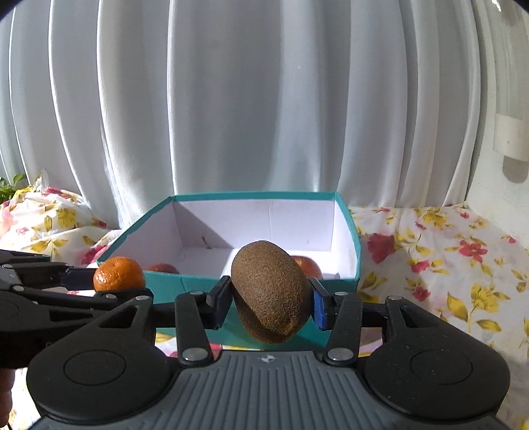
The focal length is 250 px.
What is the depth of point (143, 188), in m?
0.482
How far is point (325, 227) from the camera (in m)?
0.387
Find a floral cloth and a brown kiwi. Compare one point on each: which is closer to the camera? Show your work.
Floral cloth: at (446, 264), depth ≈ 33.3 cm
Brown kiwi: at (270, 291), depth ≈ 11.4 cm
Compare the depths: 11.4 < 33.3
Closer to the camera: brown kiwi
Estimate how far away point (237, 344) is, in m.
0.251
